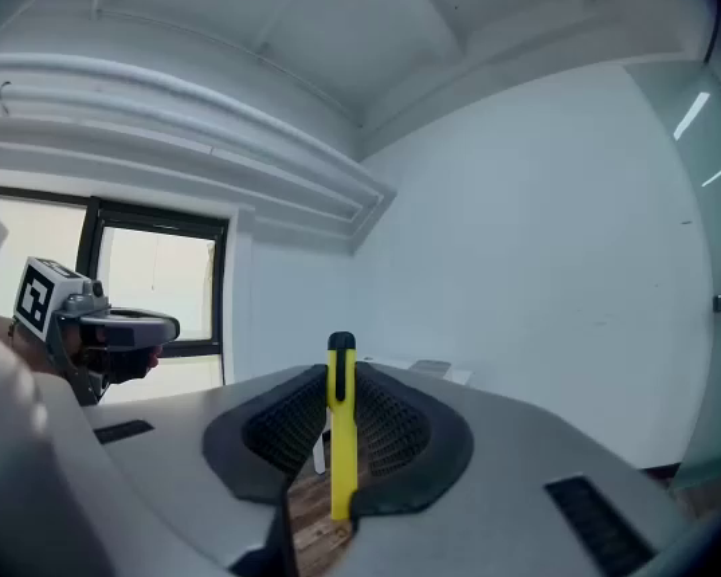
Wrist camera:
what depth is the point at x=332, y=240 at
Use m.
1.70 meters
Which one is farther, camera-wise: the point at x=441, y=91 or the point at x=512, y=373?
the point at x=441, y=91
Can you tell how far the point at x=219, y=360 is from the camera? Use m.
1.21 meters
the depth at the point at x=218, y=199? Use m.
0.98 meters
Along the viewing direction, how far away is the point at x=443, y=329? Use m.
1.29 meters
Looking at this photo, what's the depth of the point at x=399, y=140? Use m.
1.47 meters
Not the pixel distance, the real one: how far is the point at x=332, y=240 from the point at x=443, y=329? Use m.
1.12 meters
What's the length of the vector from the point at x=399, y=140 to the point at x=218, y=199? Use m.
1.51 meters
